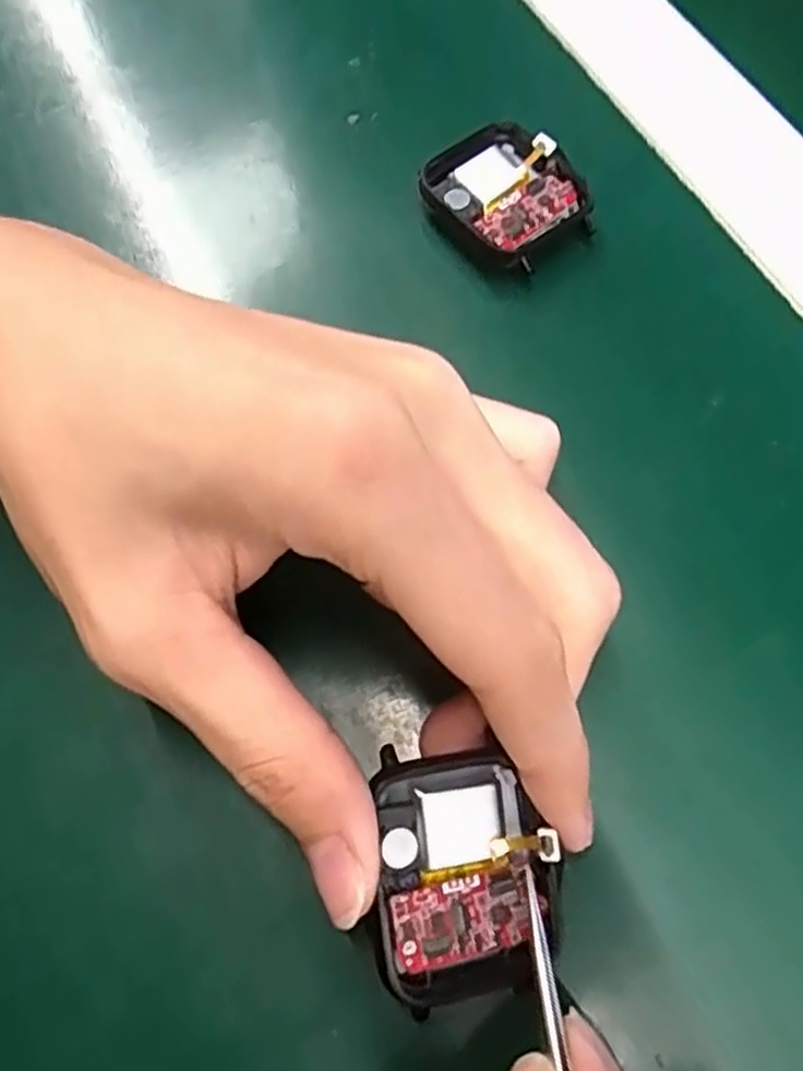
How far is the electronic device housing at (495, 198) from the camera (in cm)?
21.7
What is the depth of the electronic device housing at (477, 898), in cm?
15.2
